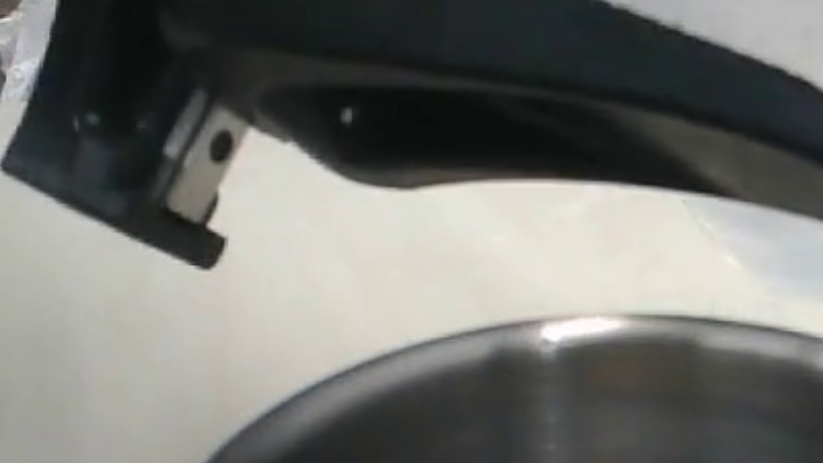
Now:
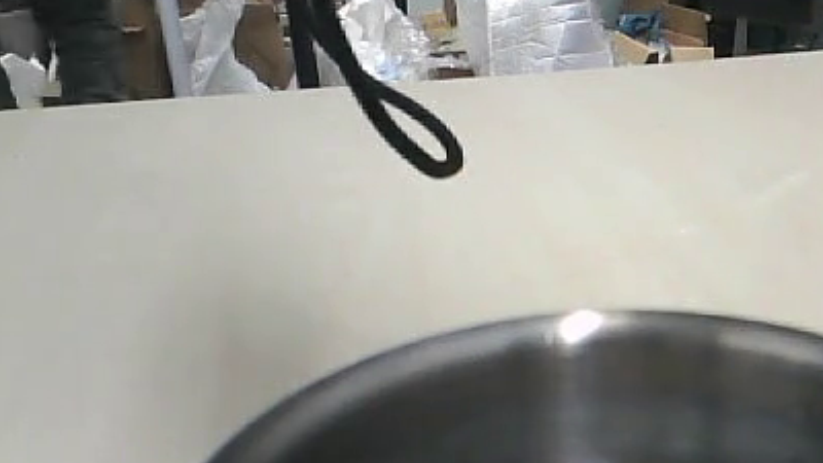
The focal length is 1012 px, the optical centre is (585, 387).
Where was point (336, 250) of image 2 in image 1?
[128, 264]
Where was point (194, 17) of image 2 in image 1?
[10, 20]
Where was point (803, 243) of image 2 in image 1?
[613, 250]
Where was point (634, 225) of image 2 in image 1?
[447, 234]
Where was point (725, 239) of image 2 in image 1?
[537, 247]
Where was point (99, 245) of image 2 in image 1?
out of view
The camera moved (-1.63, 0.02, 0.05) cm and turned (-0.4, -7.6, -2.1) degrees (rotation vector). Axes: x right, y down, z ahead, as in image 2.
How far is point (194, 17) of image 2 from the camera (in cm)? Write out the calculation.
In image 1: (10, 20)
Lens distortion: small
Corrected for the turn = (10, 20) rotated by (0.4, 7.6, 2.1) degrees = (188, 18)
Disparity in x = 188 − 194 = -6 px, too small to triangulate
Depth by eye ≈ 301.0 cm
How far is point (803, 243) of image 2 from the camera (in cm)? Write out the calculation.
In image 1: (613, 250)
Lens distortion: small
Corrected for the turn = (613, 250) rotated by (0.4, 7.6, 2.1) degrees = (754, 245)
Disparity in x = 754 − 803 = -49 px
Pixels from centre = 754 − 585 = 169 px
Depth = (focal length × move right − pixels from centre × move ahead) / disparity = (1012 × (-1.63) − 169 × 0.05) / (-49) = (-1649.56 − 8.45) / (-49) = -1658.01 / (-49) = 33.8 cm
